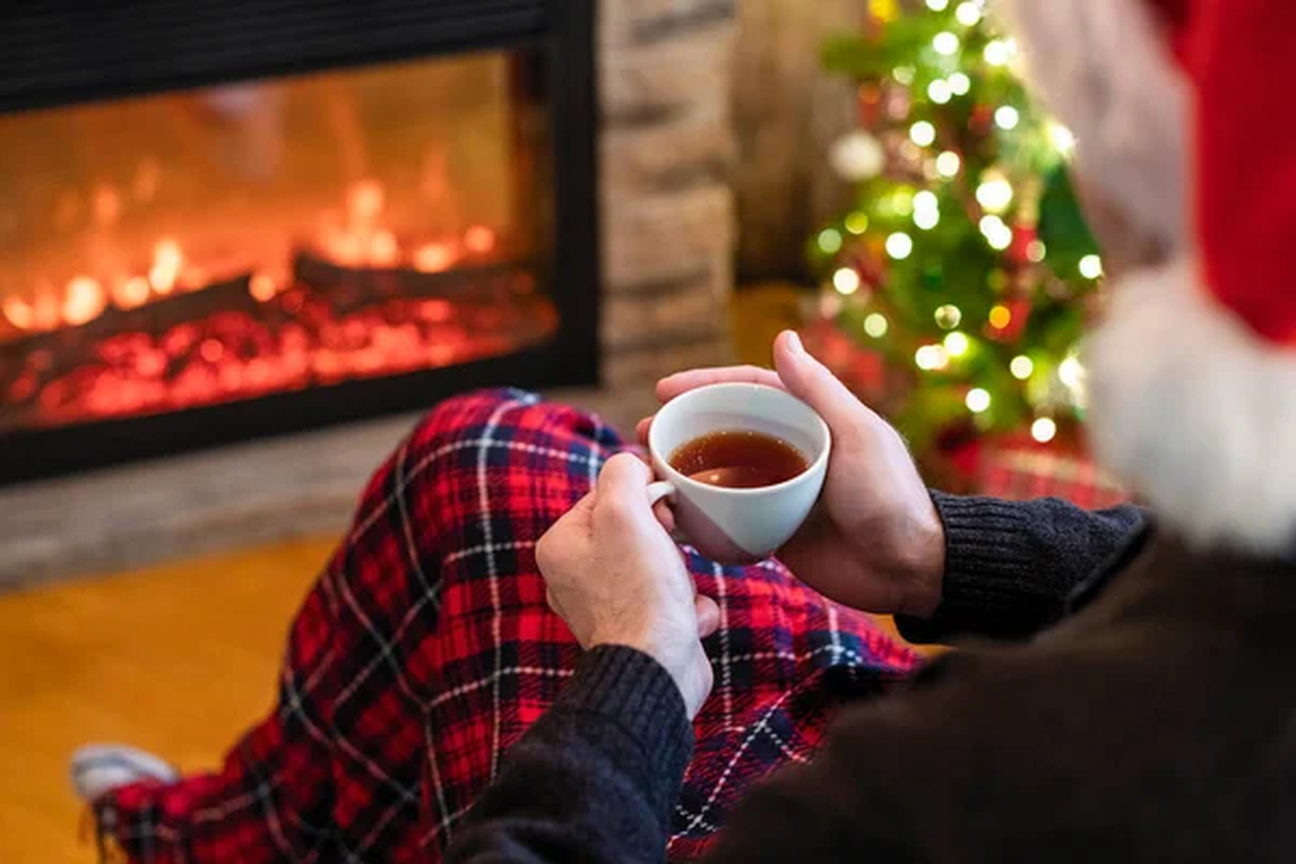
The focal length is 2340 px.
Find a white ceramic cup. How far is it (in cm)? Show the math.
Position in the image: (737, 506)
Endpoints: (735, 385), (741, 562)
Span in the image = sqrt((741 - 735)^2 + (562 - 385)^2) = 177 px
Physical span ≈ 9.0 cm
Depth = focal length * physical span / span in the image = 2340 * 9.0 / 177 = 119.0 cm
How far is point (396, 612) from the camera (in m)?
1.392
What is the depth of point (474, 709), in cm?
129.4
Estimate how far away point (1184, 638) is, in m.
0.914
